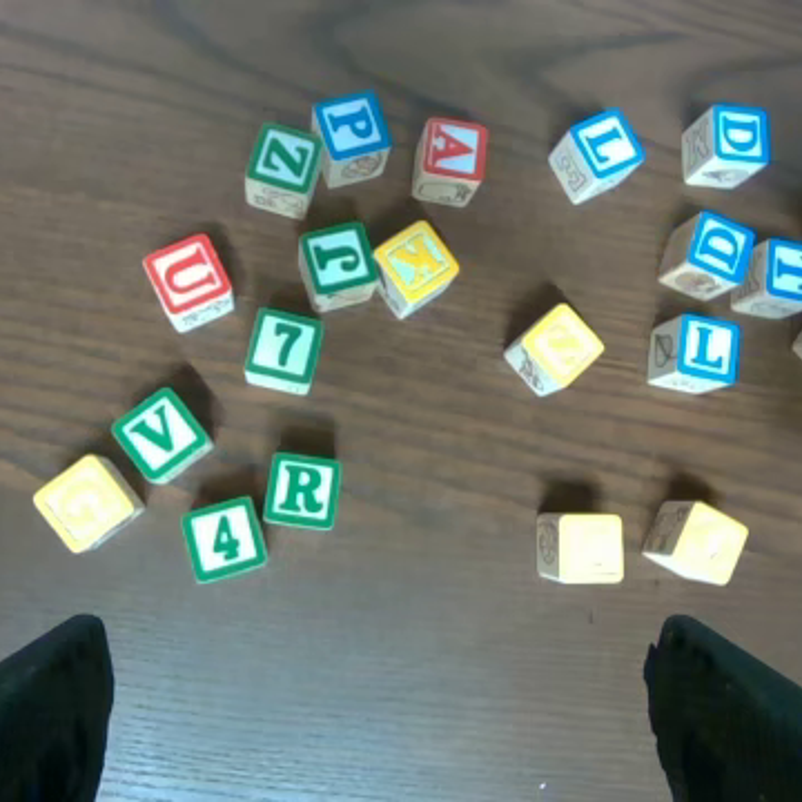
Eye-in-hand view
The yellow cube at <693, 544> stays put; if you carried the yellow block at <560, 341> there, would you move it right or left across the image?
Right.
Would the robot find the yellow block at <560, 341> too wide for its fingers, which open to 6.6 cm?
Nope.
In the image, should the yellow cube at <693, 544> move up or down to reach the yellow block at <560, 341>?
Up.
